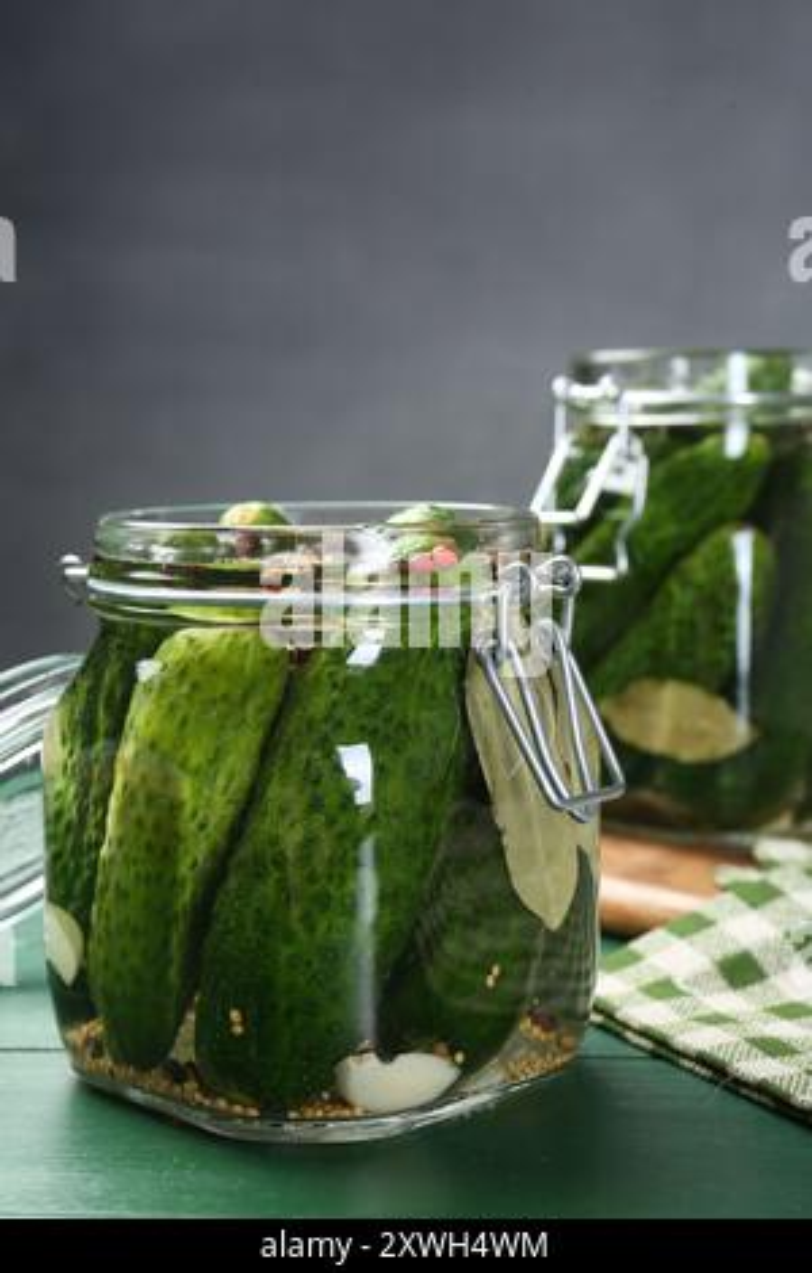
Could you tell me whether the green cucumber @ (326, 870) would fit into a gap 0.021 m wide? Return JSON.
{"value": false}
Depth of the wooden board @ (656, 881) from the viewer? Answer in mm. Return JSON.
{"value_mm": 954}
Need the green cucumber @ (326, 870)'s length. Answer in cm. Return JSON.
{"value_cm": 10.0}
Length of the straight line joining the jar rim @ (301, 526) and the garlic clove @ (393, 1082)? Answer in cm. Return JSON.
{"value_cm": 12.2}
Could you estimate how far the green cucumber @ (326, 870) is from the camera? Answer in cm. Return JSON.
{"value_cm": 72.4}
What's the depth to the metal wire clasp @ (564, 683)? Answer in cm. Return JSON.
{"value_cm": 78.0}
